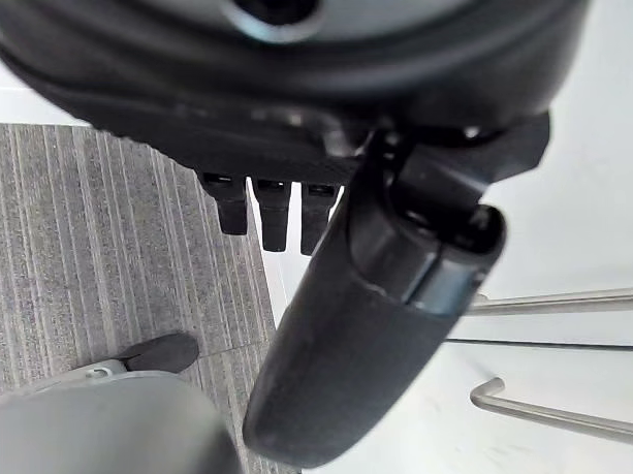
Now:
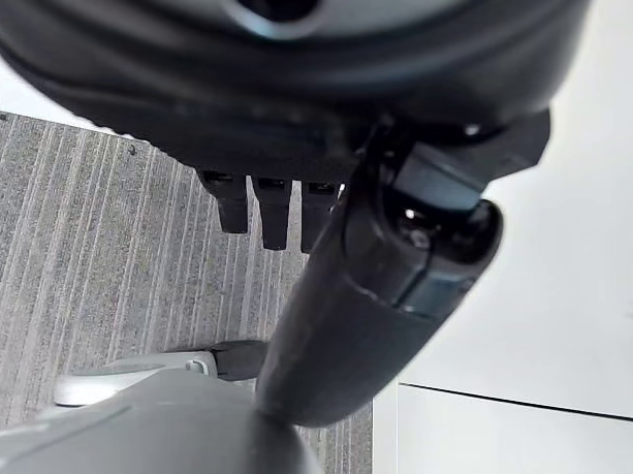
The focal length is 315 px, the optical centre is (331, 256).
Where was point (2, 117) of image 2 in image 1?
out of view
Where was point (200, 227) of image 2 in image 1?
[16, 215]
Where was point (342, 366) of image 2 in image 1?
on the gripper
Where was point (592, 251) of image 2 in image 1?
hidden
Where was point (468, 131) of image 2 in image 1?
on the gripper
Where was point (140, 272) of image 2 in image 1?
out of view
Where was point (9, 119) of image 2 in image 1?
out of view
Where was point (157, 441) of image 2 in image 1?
out of view
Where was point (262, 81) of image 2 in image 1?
on the gripper
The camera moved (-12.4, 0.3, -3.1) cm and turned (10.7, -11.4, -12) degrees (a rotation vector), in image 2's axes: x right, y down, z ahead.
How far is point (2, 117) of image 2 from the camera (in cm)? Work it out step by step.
Match in image 1: out of view, so can't triangulate
Depth ≈ 59.0 cm
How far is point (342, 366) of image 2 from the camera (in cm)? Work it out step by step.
Match in image 1: it moves with the camera, so can't triangulate
Depth ≈ 6.7 cm
